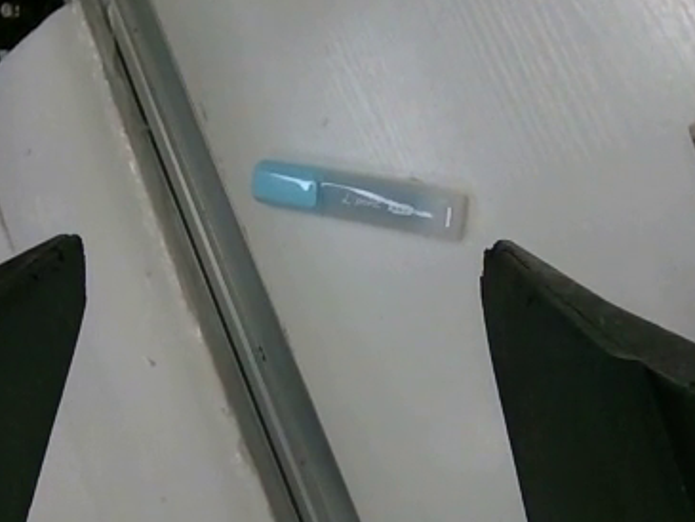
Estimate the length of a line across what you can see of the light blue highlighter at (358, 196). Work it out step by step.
Real size ~ 11.2 cm
Edges: (254, 176), (464, 217)
Size in the image = sqrt((464 - 254)**2 + (217 - 176)**2) = 214 px
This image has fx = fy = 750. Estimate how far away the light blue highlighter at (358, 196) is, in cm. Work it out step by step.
Distance = focal length * real size / size in the image = 750 * 11.2 / 214 = 39.3 cm
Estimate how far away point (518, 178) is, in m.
0.338
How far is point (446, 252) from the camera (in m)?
0.359
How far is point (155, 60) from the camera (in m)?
0.458
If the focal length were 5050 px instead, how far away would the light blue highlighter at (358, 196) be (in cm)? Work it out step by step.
Distance = focal length * real size / size in the image = 5050 * 11.2 / 214 = 264.3 cm
